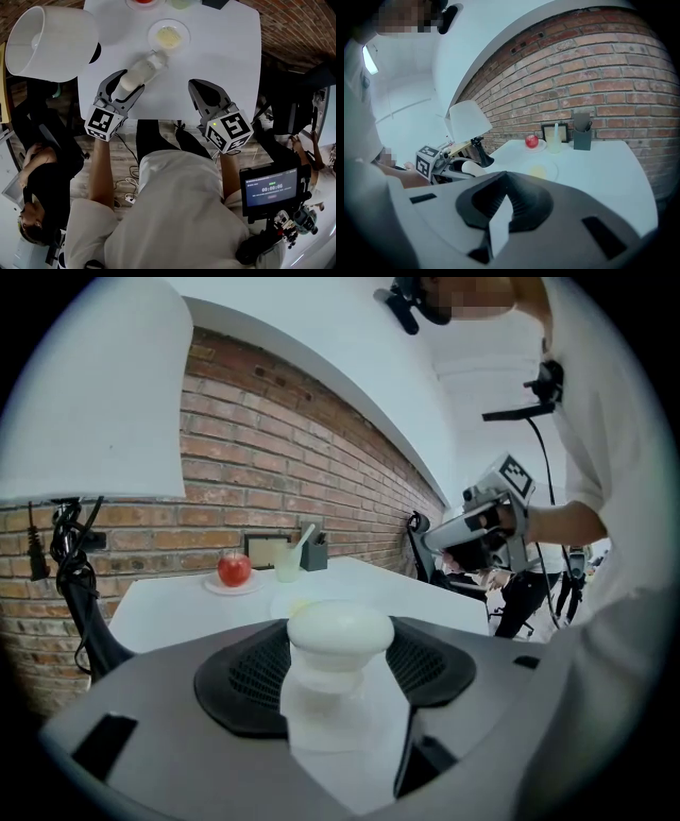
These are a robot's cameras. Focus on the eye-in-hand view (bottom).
| range to the bottle near (337,645) | 7 cm |
| the surface at (287,407) camera distance | 37 cm |
| camera proximity the surface at (407,517) vs the surface at (340,427) | the surface at (340,427) |
| the surface at (356,480) distance to camera | 69 cm |
| the surface at (234,535) observed depth | 37 cm |
| farther one between the surface at (295,498) and the surface at (399,552) | the surface at (399,552) |
| distance the surface at (234,535) to the bottle near (337,645) | 42 cm |
